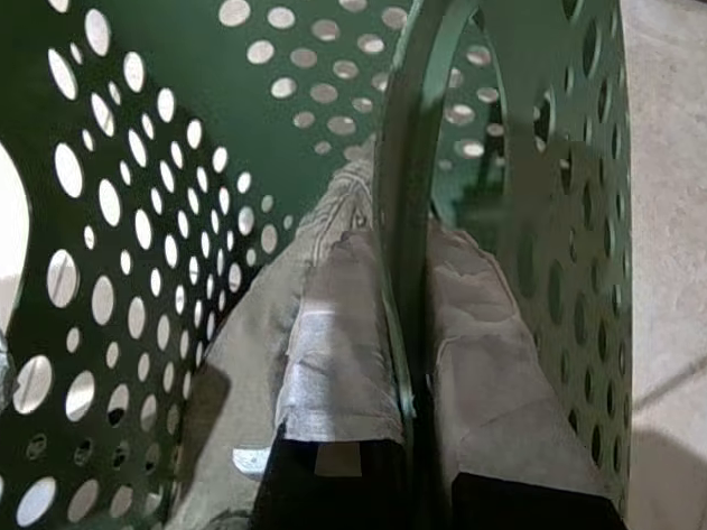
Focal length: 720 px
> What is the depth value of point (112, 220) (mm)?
approximately 226mm
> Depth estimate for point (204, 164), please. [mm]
approximately 282mm
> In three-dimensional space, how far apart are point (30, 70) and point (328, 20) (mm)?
approximately 107mm
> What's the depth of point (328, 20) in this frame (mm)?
approximately 254mm
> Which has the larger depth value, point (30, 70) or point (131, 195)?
point (131, 195)
